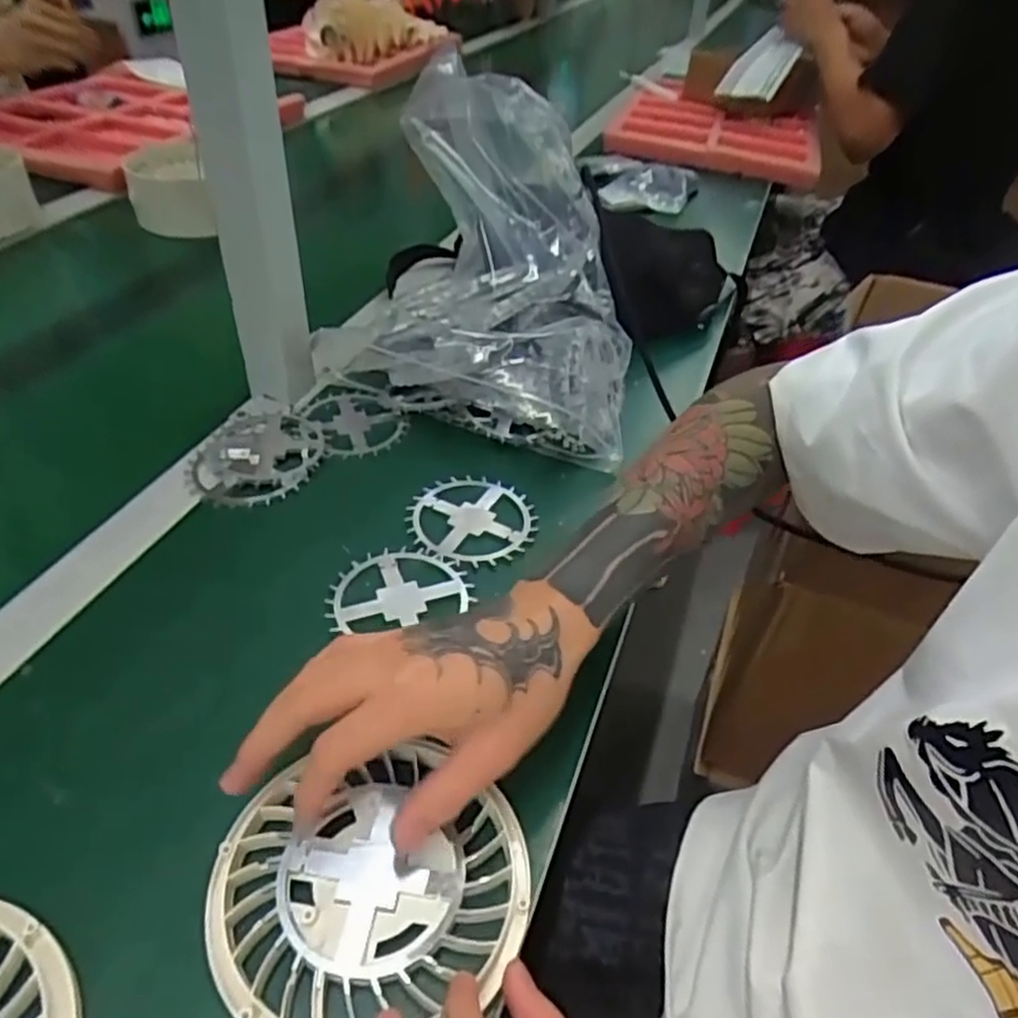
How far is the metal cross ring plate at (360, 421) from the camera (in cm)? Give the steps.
Endpoints: (307, 420), (403, 415)
Real span ≈ 7.7 cm
Apparent span = √((403 - 307)² + (420 - 415)²) = 96 px
Focal length ≈ 730 px
Distance from the camera = focal length × real span / apparent span = 730 × 7.7 / 96 = 58.6 cm
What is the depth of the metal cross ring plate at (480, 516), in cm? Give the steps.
Endpoints: (406, 519), (538, 519)
Real span ≈ 8.9 cm
Apparent span = 538 - 406 = 132 px
Distance from the camera = focal length × real span / apparent span = 730 × 8.9 / 132 = 49.2 cm
